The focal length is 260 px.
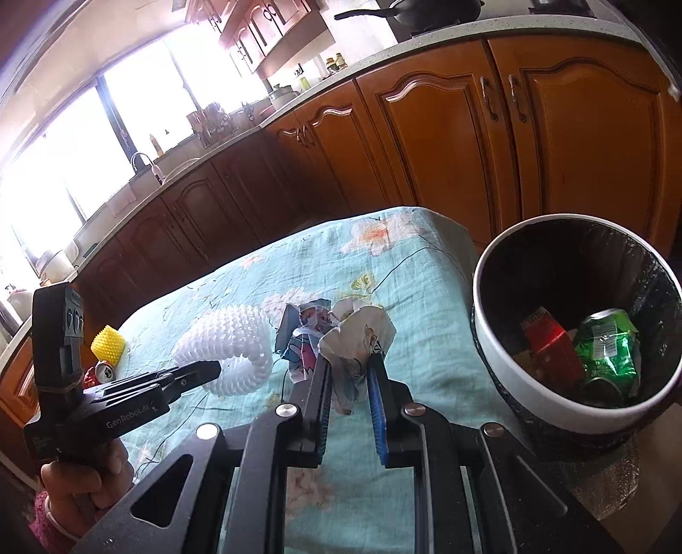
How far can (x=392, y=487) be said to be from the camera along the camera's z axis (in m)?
0.112

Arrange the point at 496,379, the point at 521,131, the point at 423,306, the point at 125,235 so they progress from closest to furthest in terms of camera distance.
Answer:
the point at 496,379, the point at 423,306, the point at 521,131, the point at 125,235

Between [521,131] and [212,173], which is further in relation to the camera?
[212,173]

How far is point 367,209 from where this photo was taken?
1097 mm

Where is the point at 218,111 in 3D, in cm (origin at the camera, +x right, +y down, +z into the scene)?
(-88.5, -124.1, 132.6)

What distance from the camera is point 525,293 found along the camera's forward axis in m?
0.223

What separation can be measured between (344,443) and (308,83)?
1.597 meters

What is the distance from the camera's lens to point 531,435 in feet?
0.371

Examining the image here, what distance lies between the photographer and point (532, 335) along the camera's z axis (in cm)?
18.4

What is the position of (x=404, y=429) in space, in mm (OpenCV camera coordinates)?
(18, 44, 74)

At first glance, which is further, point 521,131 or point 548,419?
point 521,131

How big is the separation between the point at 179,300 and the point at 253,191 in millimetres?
1161

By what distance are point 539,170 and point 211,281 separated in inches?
28.37

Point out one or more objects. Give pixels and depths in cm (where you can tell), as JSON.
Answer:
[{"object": "yellow foam net", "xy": [109, 343]}, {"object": "crushed green can", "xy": [610, 354]}, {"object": "red packet", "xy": [550, 345], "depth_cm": 14.7}, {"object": "small can", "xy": [105, 372]}, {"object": "black liner", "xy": [506, 302], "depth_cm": 21.6}, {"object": "crumpled printed paper", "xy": [356, 337], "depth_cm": 12.0}]

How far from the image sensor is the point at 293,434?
0.233 ft

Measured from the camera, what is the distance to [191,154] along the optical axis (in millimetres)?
1407

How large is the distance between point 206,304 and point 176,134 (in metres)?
1.824

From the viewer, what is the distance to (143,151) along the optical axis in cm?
126.5
